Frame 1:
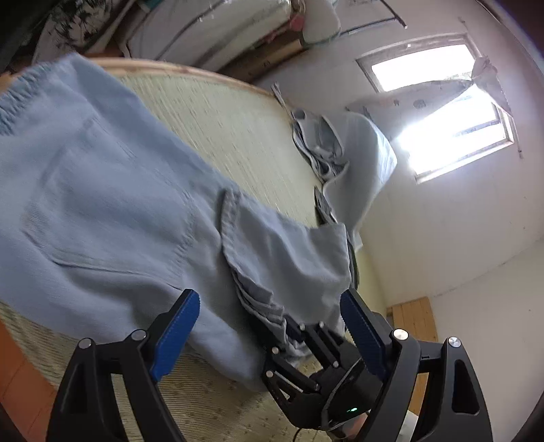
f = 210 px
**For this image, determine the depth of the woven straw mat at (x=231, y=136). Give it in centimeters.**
Depth: 38.6 cm.

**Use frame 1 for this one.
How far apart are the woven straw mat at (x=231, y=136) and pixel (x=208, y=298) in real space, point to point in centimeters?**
I get 32.1 cm.

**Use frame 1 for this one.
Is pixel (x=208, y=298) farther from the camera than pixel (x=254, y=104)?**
No.

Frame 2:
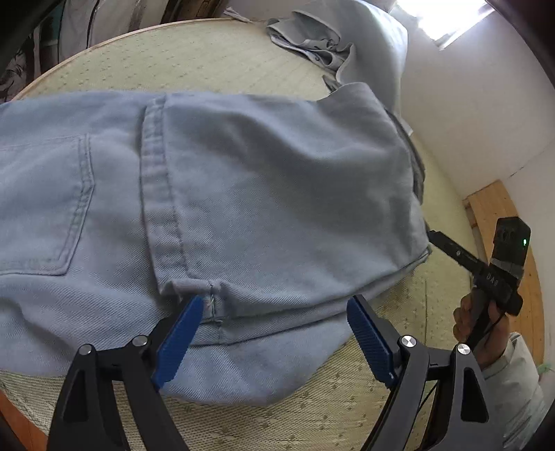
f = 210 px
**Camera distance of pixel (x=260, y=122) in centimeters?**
I'd say 16.5 cm.

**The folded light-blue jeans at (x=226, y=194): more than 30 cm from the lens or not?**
No.

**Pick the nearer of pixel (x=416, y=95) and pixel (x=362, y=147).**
Pixel (x=362, y=147), I think.

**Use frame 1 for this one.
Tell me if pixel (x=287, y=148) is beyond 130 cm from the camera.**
No.

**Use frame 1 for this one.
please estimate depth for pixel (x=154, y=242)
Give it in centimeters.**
It's about 17.2 cm away.

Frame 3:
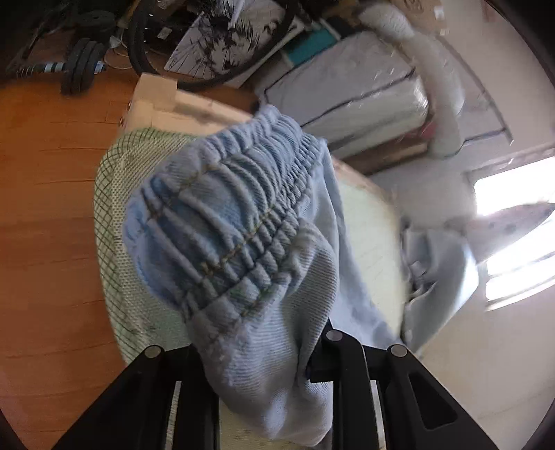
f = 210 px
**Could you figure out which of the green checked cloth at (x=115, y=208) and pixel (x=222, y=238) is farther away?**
The green checked cloth at (x=115, y=208) is the farther one.

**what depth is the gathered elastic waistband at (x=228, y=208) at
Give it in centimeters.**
Close to 7.0 cm.

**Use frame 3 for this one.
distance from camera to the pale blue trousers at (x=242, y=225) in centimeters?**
It's roughly 7.1 cm from the lens.

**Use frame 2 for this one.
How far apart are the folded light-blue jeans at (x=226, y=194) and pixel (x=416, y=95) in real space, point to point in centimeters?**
I'd say 137.1 cm.

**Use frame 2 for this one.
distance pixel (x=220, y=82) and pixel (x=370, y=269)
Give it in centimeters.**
About 30.7 cm.

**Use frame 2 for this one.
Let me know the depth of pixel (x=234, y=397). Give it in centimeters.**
Pixel (x=234, y=397) sits about 10.5 cm away.

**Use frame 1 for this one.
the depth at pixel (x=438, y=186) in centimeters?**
Depth: 112.2 cm.

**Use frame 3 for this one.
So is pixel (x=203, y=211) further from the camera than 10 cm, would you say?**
No.

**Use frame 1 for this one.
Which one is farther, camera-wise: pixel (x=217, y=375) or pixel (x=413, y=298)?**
Pixel (x=413, y=298) is farther.

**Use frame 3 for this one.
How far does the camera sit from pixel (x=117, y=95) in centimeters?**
I'd estimate 43.1 cm.

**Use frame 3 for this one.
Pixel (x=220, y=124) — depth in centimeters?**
Roughly 20.8 cm from the viewpoint.

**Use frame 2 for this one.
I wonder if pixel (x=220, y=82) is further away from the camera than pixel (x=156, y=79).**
Yes.

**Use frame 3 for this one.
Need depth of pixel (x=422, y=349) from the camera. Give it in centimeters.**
The camera is 73.3 cm from pixel (x=422, y=349).

